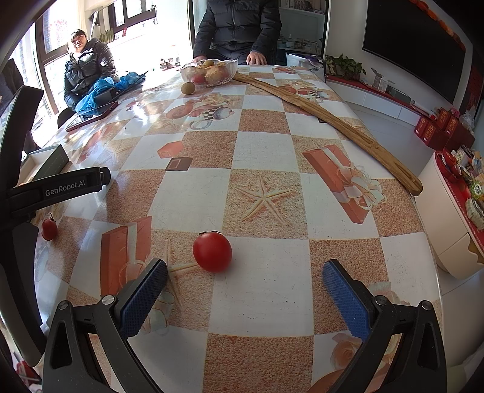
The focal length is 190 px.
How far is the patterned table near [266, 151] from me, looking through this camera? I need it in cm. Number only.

18.0

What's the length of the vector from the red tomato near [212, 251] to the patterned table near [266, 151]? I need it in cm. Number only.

12.0

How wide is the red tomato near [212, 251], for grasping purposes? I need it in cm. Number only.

2.3

